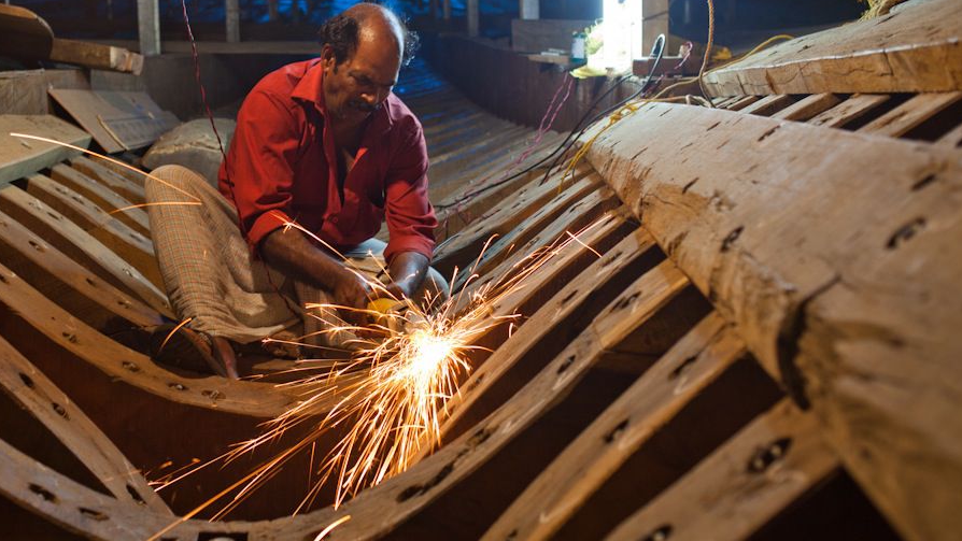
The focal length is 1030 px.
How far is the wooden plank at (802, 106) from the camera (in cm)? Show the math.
Endpoints: (782, 120), (834, 94)
Real size ≈ 13.5 cm
Apparent size = √((834 - 782)² + (120 - 94)²) = 58 px
Distance from the camera = focal length × real size / apparent size = 1030 × 13.5 / 58 = 239.7 cm
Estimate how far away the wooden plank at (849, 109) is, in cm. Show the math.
Endpoints: (808, 122), (890, 97)
Real size ≈ 17.7 cm
Apparent size = √((890 - 808)² + (122 - 97)²) = 86 px
Distance from the camera = focal length × real size / apparent size = 1030 × 17.7 / 86 = 212.0 cm
